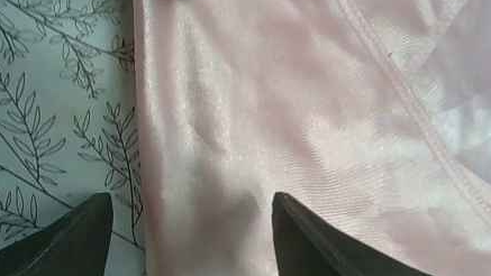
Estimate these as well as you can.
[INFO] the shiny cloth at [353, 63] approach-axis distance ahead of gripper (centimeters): 6.1
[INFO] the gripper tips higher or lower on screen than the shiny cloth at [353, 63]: lower
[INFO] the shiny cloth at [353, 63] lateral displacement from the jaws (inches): right by 2.6
